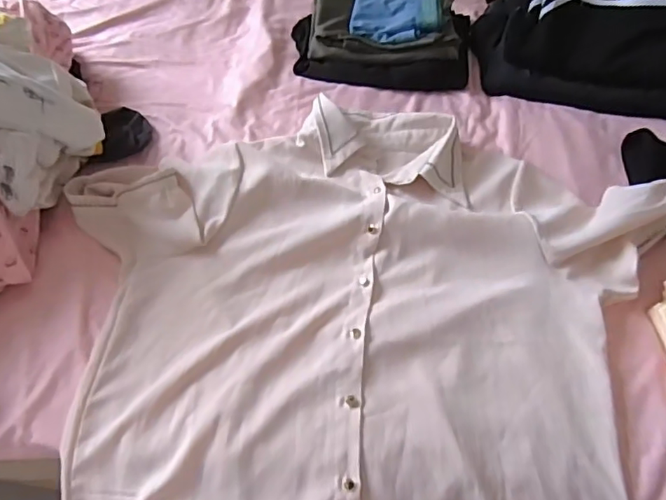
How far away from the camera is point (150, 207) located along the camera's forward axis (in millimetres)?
671

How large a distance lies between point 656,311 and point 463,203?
24.6 centimetres

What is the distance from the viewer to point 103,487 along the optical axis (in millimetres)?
545

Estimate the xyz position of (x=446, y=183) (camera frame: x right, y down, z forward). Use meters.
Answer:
(0.148, -0.090, 0.740)

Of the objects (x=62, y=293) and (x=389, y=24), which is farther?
(x=389, y=24)

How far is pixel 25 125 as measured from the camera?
2.004 ft

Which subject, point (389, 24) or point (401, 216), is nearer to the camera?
point (401, 216)

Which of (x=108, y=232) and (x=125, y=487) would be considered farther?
(x=108, y=232)

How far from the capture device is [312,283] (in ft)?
2.14

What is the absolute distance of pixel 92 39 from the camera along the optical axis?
89.0 centimetres

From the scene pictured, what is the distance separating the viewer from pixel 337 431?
549 mm

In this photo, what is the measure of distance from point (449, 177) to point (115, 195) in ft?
1.43

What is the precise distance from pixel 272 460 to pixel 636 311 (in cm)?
44.3

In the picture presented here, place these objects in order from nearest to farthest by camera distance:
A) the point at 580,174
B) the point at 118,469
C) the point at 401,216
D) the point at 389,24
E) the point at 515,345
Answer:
the point at 118,469 < the point at 515,345 < the point at 401,216 < the point at 580,174 < the point at 389,24

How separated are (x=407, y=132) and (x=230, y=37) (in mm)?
362

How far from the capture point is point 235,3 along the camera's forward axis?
96.7 centimetres

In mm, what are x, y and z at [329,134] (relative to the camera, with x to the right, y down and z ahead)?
(-6, -158, 747)

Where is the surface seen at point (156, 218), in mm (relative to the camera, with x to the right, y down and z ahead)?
(-216, -40, 663)

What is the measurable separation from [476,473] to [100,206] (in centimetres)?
52.2

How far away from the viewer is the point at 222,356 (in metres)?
0.58

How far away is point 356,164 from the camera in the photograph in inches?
29.80

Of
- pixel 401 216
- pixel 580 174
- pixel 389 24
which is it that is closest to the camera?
pixel 401 216

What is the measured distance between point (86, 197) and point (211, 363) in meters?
0.28
